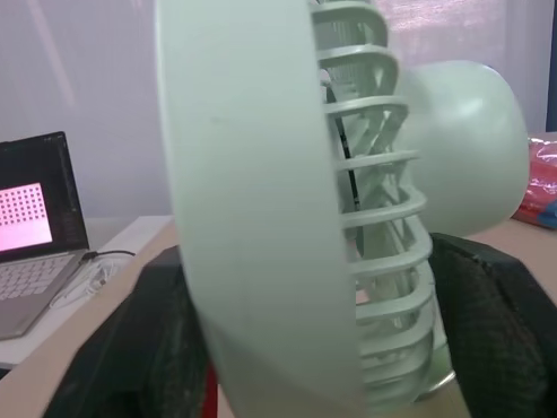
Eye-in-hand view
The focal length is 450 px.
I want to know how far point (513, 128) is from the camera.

The depth is 10.8 cm.

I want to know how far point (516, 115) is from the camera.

The depth is 11.1 cm.

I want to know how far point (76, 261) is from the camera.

The depth is 72.1 cm.

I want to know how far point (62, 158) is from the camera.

The depth is 76.2 cm.

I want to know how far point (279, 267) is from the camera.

The depth is 6.2 cm.

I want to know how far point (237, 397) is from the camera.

The depth is 7.0 cm.

